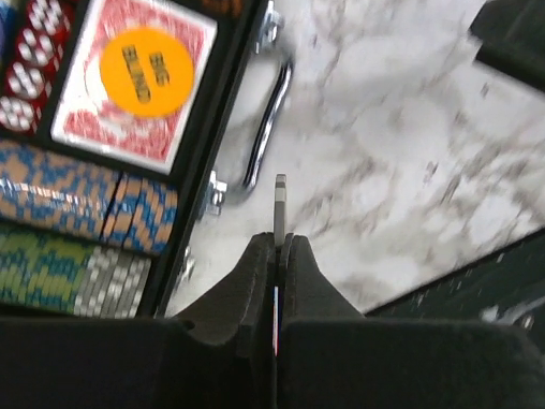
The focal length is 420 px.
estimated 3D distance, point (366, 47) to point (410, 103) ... 0.055 meters
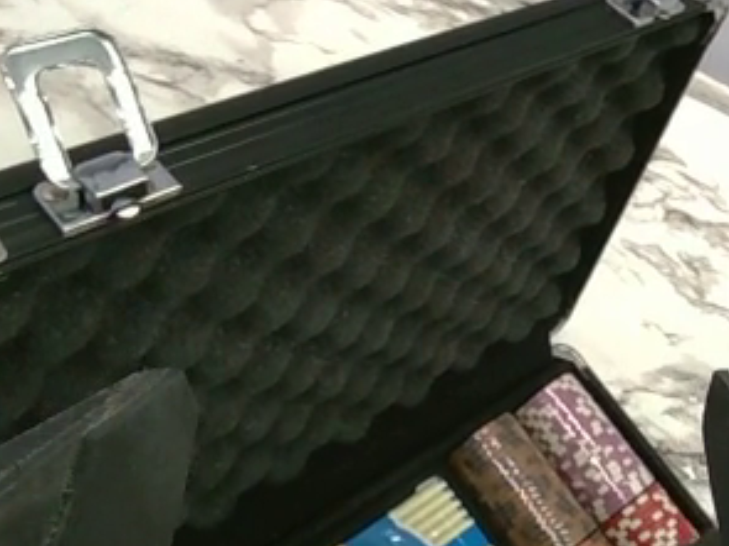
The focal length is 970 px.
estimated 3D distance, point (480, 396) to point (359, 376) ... 0.086 meters
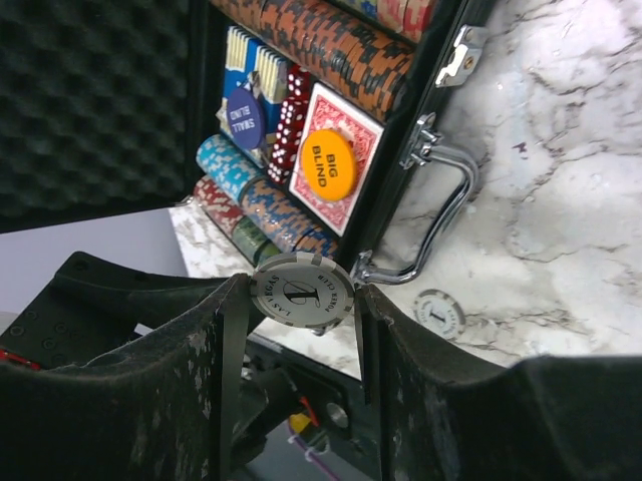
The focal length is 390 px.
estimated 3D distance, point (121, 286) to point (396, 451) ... 0.173 meters
